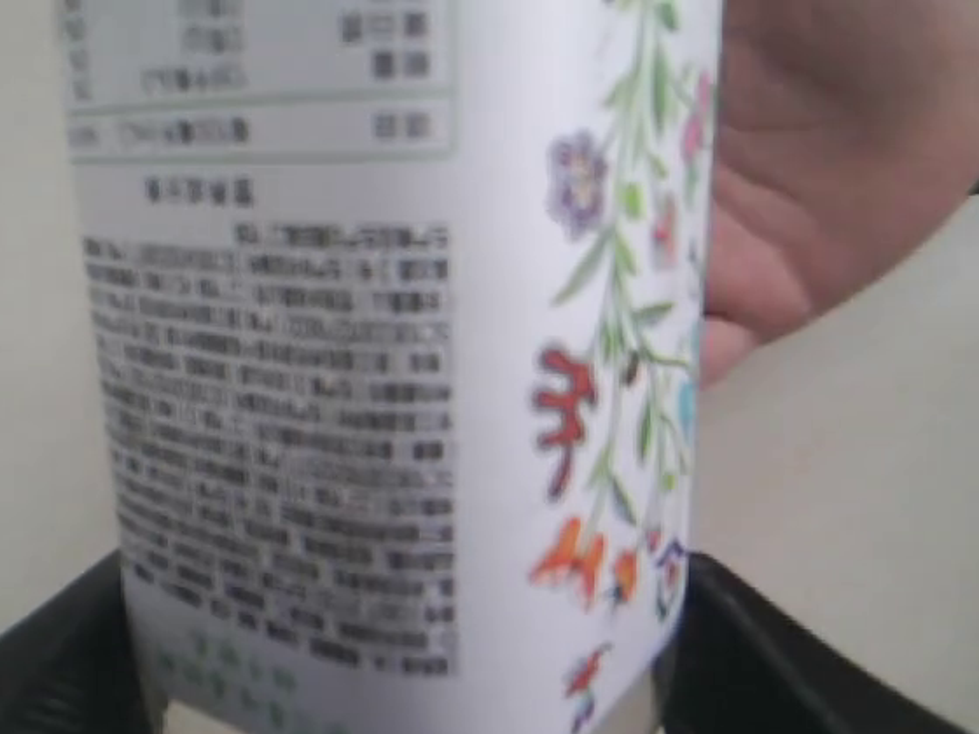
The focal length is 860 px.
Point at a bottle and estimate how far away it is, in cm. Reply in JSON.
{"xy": [394, 235], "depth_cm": 7.0}
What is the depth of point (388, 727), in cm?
8.1
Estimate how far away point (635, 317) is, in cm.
8.3
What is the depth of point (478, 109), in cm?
6.7
